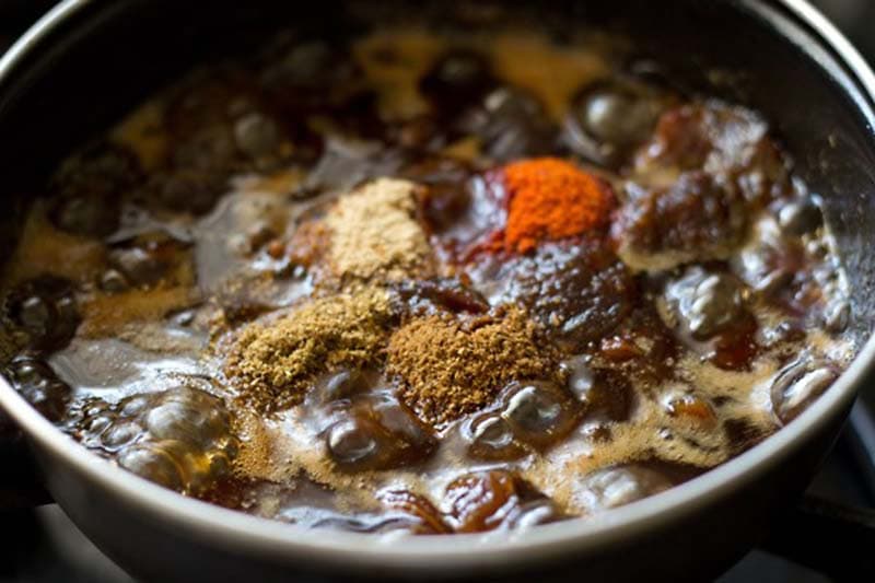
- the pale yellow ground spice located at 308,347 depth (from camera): 40.7 centimetres
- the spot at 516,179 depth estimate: 44.9 centimetres
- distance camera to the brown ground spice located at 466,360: 40.3 centimetres
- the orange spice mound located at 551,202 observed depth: 44.2 centimetres
